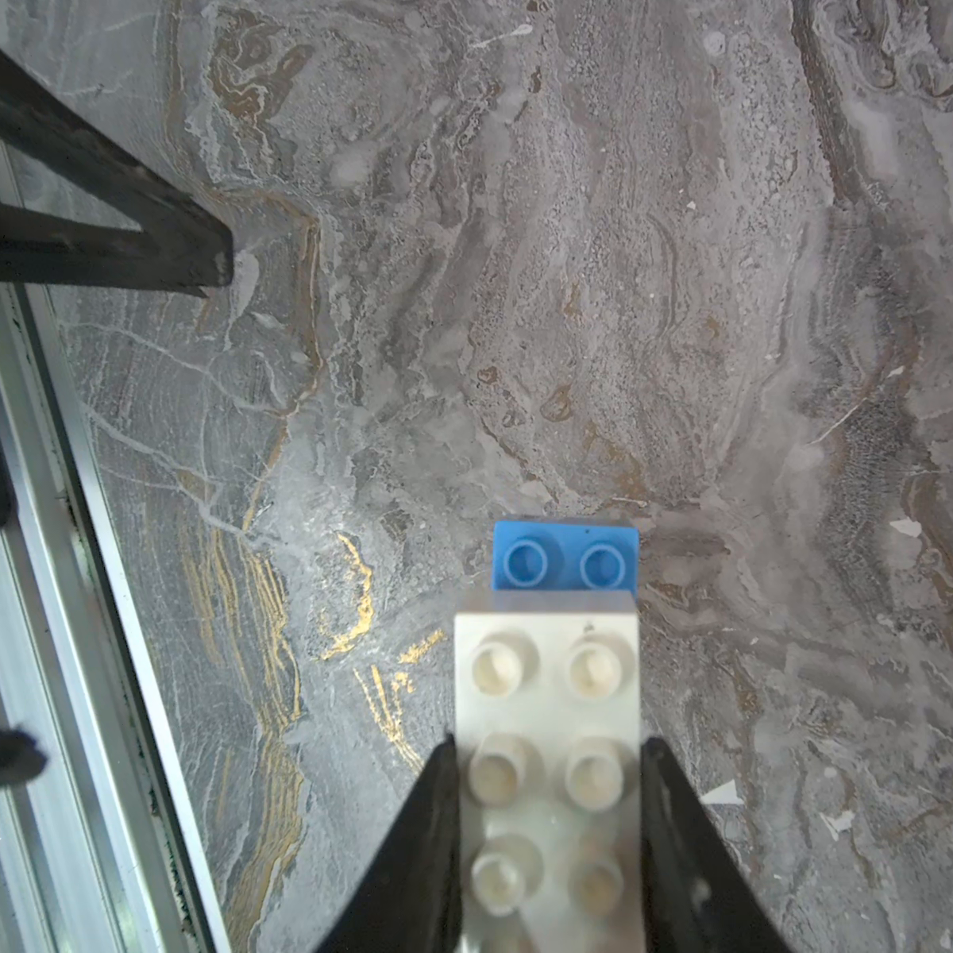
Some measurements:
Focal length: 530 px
1. From the hand camera, give the light-blue oblong brick at <565, 559>'s vertical offset from the gripper centerline. Use cm. Leave out the unit. Count up as positive.
+2.3
2. Along the line the hand is pointing, how far ahead of the fingertips does the light-blue oblong brick at <565, 559> lie? Use cm. Leave out the unit.
2.9
3. What's the remaining forward stroke to the white brick at <549, 660>? Use cm. Leave out the unit.
0.6
4. What planar nudge makes the fingers point straight at the white brick at <549, 660>? Use cm. Leave out the unit. Positive means left and up.
[+0.1, +1.9]
